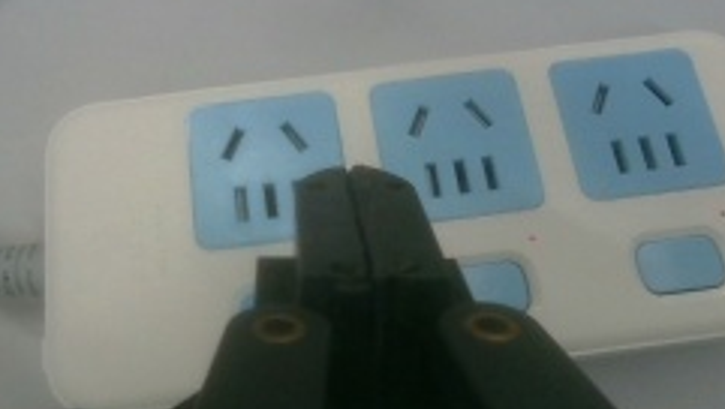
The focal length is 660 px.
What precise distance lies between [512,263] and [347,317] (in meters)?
0.07

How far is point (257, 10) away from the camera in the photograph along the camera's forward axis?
18.9cm

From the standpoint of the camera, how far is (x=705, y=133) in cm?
15.5

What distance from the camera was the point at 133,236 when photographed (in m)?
0.14

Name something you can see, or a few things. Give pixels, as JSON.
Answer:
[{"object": "power strip", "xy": [437, 209]}]

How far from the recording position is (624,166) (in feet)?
0.49

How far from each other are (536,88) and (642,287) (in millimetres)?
49

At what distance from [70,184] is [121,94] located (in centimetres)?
4.7

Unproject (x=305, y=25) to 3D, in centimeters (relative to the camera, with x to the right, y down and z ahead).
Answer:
(-1.7, -5.3, 18.9)

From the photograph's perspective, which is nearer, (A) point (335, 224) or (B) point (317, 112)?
(A) point (335, 224)

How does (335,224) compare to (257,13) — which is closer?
(335,224)

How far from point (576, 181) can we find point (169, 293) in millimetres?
91

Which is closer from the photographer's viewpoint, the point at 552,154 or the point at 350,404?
the point at 350,404

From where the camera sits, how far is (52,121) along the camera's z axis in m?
0.17

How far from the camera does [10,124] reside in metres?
0.17

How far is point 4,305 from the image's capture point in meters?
0.16

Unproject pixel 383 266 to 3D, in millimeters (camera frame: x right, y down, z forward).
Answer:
(2, 8, 84)

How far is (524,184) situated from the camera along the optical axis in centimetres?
14.8
